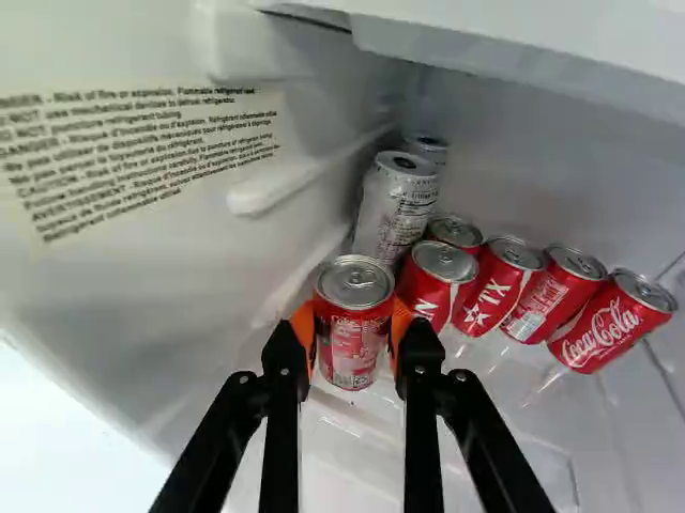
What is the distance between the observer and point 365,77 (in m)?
0.179

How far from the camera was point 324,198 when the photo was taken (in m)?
0.193

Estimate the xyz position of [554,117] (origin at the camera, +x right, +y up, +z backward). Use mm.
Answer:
(214, 162, -265)

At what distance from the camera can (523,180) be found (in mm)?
308

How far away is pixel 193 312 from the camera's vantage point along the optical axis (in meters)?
0.111

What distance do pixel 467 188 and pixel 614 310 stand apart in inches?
8.03

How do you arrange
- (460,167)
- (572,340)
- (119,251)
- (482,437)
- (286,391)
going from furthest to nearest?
(460,167) > (572,340) > (286,391) > (482,437) > (119,251)

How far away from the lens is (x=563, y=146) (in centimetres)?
27.5

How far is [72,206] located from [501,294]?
0.273m

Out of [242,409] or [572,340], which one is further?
[572,340]

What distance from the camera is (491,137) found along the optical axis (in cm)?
29.8

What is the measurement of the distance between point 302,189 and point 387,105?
154 millimetres

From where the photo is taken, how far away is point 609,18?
0.054 metres

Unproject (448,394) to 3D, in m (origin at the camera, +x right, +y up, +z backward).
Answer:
(0.044, -0.058, -0.117)

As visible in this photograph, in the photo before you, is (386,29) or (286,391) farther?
(286,391)

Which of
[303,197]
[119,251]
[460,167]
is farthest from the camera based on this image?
[460,167]

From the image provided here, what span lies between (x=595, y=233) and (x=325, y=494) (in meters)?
0.442

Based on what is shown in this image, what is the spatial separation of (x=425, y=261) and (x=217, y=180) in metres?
0.151

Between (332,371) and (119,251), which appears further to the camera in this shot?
(332,371)

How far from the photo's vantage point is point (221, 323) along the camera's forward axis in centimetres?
13.2

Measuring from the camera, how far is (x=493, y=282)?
23.3 cm

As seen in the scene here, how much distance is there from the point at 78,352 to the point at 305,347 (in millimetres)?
91

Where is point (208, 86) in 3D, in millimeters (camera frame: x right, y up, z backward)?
(-47, 59, -81)
